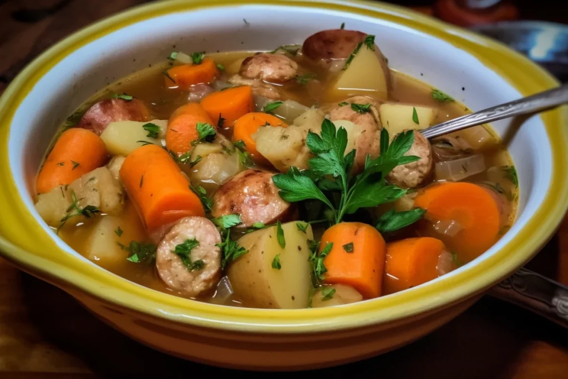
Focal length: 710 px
Give me the width of the orange carrot at x=464, y=214, please. (Unit: cm) 3.5
In the real world, how long is the onion piece at x=459, y=168 in cm? 2.2
Please report the distance between the lens and the onion piece at x=459, y=168. (Unit: cm) 30.9
